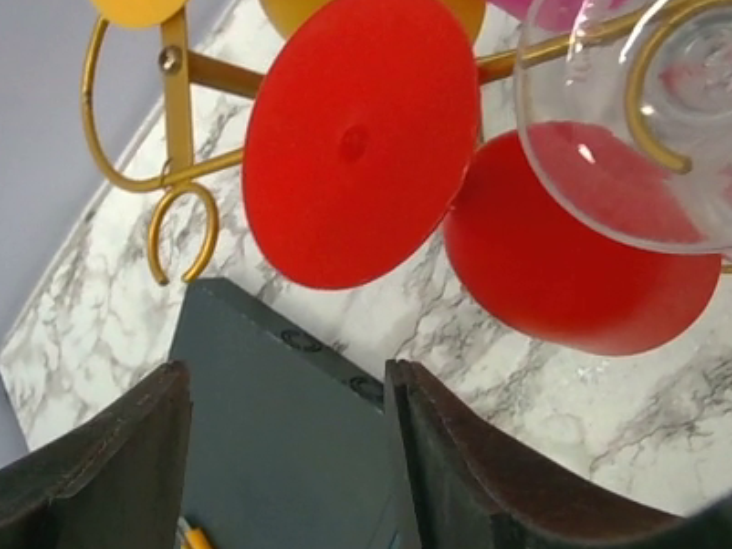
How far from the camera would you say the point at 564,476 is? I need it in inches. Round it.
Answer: 3
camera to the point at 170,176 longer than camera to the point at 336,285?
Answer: Yes.
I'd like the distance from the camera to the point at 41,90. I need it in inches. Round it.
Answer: 26
